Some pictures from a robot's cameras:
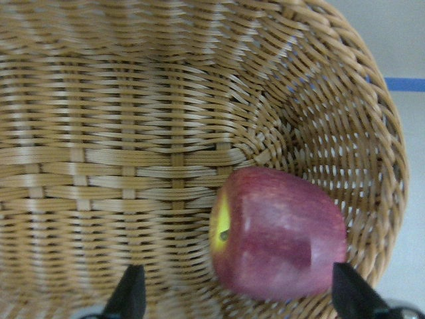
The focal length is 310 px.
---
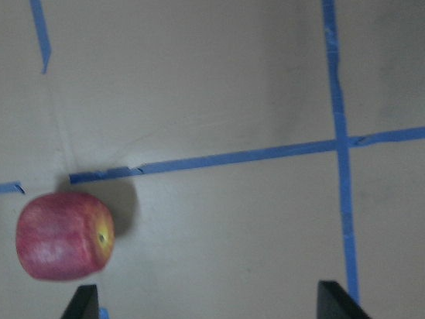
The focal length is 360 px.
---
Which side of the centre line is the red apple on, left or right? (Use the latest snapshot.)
left
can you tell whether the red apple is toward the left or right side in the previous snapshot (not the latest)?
right
